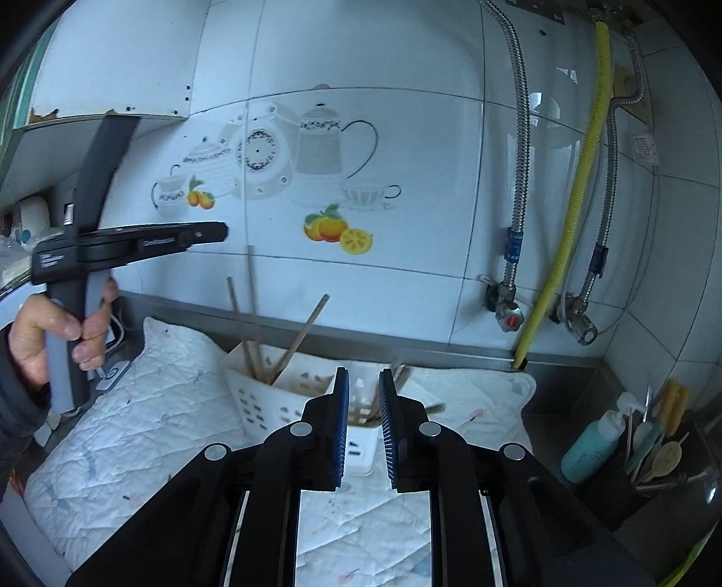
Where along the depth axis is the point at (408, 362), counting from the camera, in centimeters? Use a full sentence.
In camera coordinates, the point at (408, 362) has a depth of 41.7 centimeters.
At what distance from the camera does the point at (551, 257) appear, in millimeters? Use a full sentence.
Relative to the camera, the point at (551, 257) sits at a depth of 324 millimeters.
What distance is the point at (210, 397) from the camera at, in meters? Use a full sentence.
The z-distance from the camera to the point at (210, 397) is 0.414 meters.
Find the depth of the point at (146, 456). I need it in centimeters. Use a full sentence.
Relative to the camera, the point at (146, 456) sits at a depth of 27.6 centimeters.
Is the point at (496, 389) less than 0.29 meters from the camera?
Nope.
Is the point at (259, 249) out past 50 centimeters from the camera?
Nope.
